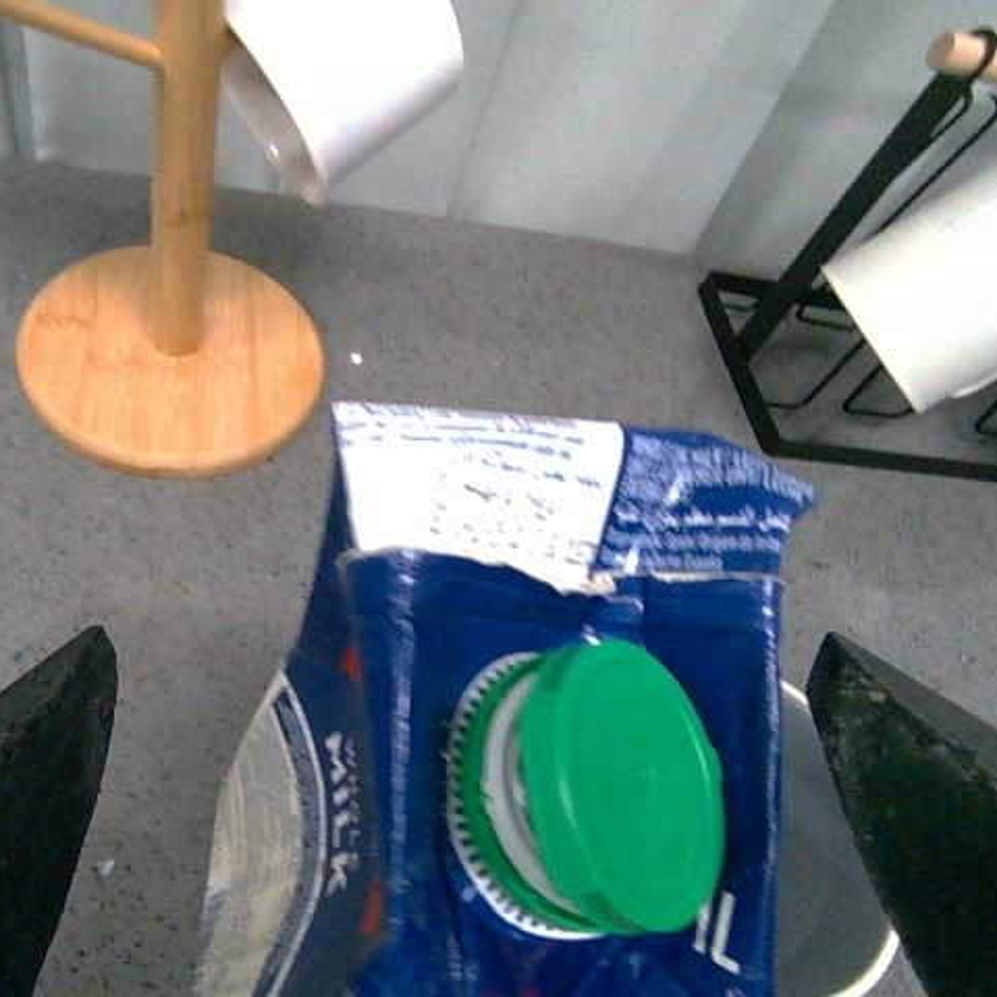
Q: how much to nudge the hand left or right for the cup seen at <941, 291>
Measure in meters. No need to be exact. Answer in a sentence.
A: With respect to the gripper tips, the lateral displacement of the cup seen at <941, 291> is 0.22 m right.
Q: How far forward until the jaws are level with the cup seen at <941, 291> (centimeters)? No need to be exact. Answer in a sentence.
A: For the fingertips to be even with the cup seen at <941, 291>, the arm must advance 26 cm.
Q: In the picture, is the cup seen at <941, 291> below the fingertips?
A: No.
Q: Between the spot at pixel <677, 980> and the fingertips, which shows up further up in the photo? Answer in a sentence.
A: In the photo, the fingertips appear further up.
